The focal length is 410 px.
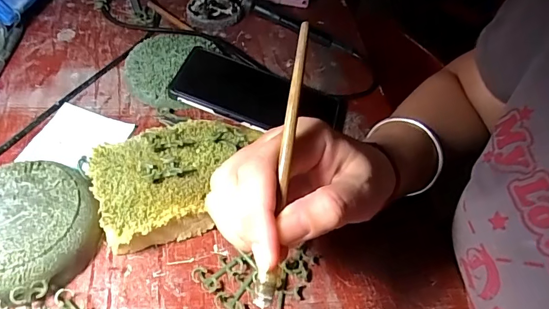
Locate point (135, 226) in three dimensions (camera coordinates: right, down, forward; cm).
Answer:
(-9.6, 5.0, 28.2)

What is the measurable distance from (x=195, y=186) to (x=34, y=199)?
11.5 centimetres

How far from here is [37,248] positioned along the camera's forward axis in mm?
266

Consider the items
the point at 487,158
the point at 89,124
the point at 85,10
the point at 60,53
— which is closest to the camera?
the point at 487,158

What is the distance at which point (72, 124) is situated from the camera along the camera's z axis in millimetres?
377

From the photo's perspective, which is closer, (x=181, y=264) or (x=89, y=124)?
(x=181, y=264)

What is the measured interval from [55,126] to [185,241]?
0.570 feet

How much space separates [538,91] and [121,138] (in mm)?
327

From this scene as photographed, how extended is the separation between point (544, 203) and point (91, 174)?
0.975ft

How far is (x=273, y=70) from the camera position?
0.468m

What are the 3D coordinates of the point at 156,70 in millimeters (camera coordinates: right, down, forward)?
(-121, -85, 412)

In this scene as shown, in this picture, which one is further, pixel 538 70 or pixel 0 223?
pixel 0 223

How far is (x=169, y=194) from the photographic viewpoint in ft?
0.971

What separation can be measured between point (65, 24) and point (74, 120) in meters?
0.175

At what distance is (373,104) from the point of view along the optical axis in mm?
448

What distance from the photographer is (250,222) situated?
19.3cm

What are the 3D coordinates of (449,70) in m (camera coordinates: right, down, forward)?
(0.166, -0.080, 0.397)

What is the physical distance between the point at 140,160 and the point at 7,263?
4.30 inches

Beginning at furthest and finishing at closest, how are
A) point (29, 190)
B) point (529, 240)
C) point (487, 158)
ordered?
point (29, 190), point (487, 158), point (529, 240)

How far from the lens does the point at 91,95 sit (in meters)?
0.412

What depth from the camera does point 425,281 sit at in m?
0.322

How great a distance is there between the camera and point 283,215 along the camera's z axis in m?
0.197

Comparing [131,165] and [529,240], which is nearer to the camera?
[529,240]
